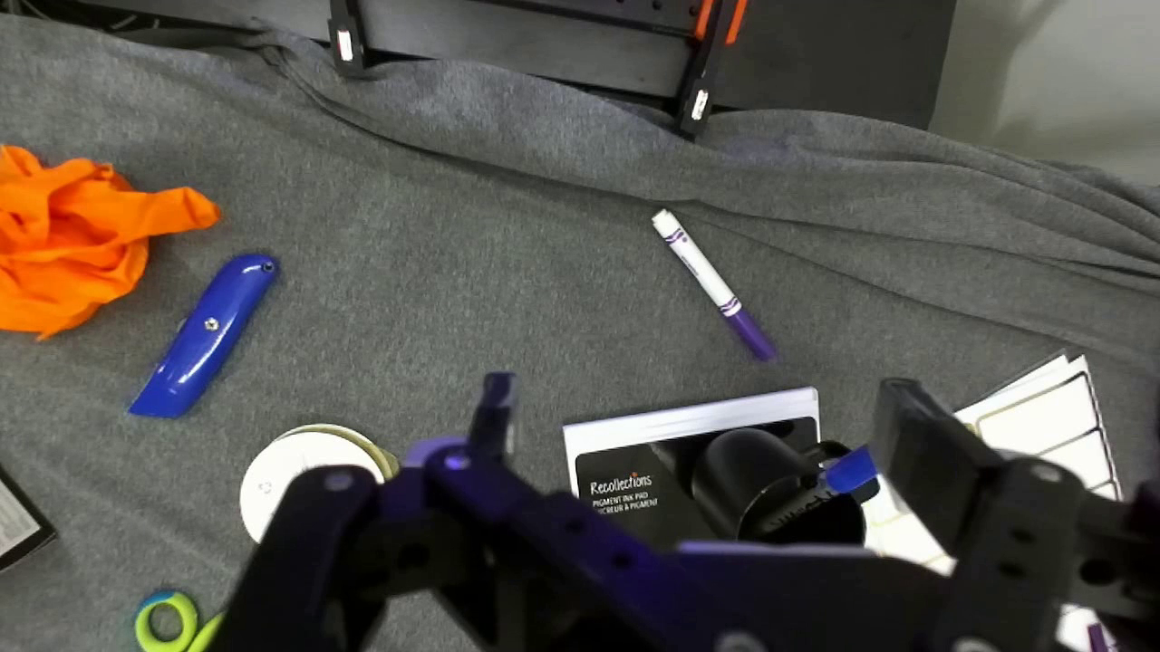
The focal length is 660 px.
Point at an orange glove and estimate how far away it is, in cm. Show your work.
Location: (78, 223)
Edge pixels: (84, 321), (112, 168)
Apparent size = √((112 − 84)² + (321 − 168)²) = 156 px
True size ≈ 10.3 cm
Distance = focal length × true size ÷ apparent size = 660 × 10.3 ÷ 156 = 43.6 cm
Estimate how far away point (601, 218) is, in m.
0.47
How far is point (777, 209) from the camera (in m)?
0.47
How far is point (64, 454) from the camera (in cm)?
46.1
